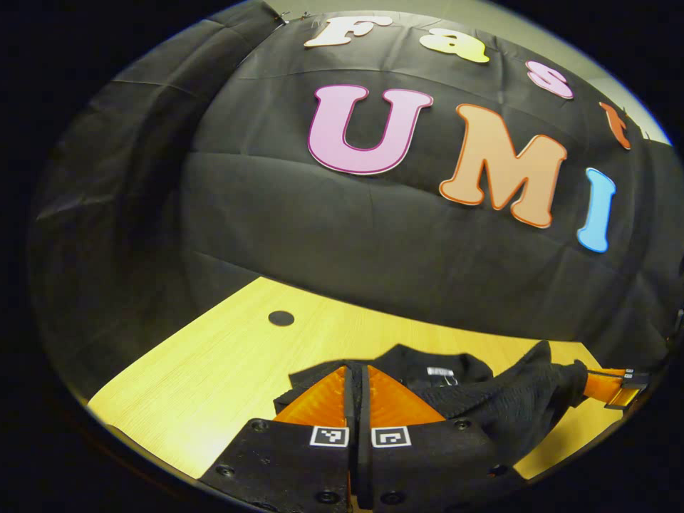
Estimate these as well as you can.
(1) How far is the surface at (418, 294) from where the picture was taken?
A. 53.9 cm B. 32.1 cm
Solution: A.
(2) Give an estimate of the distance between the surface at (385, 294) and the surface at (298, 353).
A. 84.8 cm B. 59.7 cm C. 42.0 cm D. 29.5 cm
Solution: D.
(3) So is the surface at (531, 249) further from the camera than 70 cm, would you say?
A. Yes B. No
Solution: B.
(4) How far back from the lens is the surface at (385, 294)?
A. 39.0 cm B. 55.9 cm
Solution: B.
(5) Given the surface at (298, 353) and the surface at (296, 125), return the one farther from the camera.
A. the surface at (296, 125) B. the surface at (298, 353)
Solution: A.
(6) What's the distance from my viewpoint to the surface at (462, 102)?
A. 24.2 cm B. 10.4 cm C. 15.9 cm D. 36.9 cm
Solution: D.
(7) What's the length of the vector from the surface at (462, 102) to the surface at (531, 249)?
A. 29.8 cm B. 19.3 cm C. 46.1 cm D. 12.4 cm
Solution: C.
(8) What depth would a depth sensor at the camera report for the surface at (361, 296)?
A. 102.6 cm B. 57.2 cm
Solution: B.
